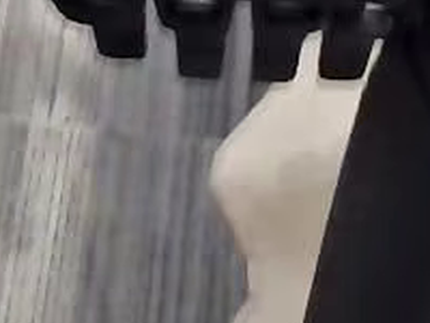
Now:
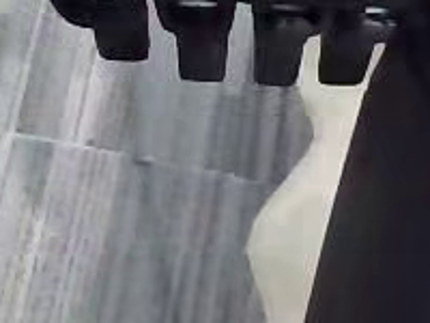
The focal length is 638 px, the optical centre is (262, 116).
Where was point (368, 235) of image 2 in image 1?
on the gripper
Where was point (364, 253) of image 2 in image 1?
on the gripper
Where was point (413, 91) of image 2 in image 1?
on the gripper
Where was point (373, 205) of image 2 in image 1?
on the gripper
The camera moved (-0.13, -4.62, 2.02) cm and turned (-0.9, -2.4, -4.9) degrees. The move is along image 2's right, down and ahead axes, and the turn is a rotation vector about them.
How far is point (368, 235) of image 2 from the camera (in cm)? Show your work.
Same point in image 1: it moves with the camera, so can't triangulate
Depth by eye ≈ 7.1 cm
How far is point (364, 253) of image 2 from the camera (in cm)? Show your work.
Same point in image 1: it moves with the camera, so can't triangulate
Depth by eye ≈ 7.1 cm
